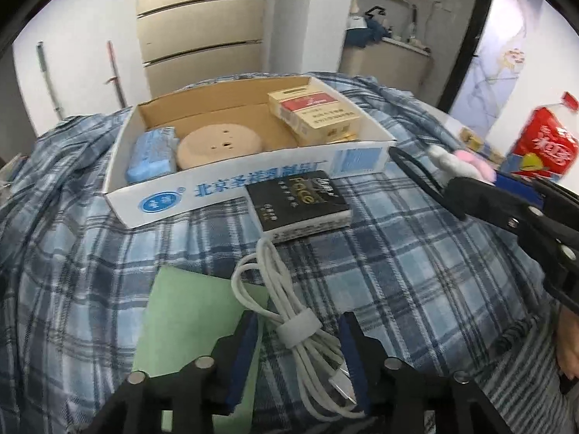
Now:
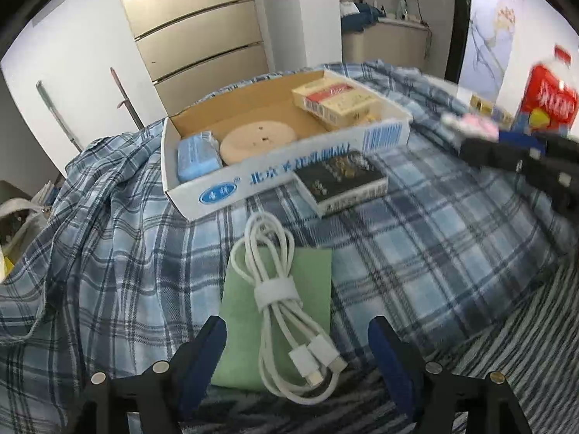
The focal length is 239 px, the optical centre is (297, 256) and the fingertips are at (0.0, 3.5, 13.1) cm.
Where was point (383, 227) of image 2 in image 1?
[338, 266]
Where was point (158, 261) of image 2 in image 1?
[91, 270]
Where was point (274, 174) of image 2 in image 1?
[224, 187]
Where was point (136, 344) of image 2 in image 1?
[64, 357]
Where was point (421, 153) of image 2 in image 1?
[398, 183]
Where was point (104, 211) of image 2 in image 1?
[56, 199]
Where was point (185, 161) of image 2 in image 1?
[138, 158]
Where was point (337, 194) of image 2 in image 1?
[288, 223]
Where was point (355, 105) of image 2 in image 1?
[332, 120]
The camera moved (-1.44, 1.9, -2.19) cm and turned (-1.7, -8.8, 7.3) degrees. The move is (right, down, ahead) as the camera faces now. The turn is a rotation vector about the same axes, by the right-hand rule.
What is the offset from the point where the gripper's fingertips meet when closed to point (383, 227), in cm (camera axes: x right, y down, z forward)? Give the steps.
Match in image 1: (338, 266)
Lens distortion: too large to triangulate
Depth: about 17.3 cm
Right of the camera: about 6.5 cm
Down from the camera: about -2.3 cm
From the fingertips = (right, down, depth) - fingertips = (6.5, -2.3, 17.3) - (0.0, 3.5, 13.1) = (6.5, -5.8, 4.2) cm
Between the fingers? no
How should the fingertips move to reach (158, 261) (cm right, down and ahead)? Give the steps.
Match in image 1: (91, 270)
Lens distortion: too large to triangulate
Depth: about 16.5 cm
Right of the camera: about -11.0 cm
Down from the camera: about 0.4 cm
From the fingertips = (right, down, depth) - fingertips = (-11.0, 0.4, 16.5) - (0.0, 3.5, 13.1) = (-11.0, -3.1, 3.4) cm
Between the fingers? no
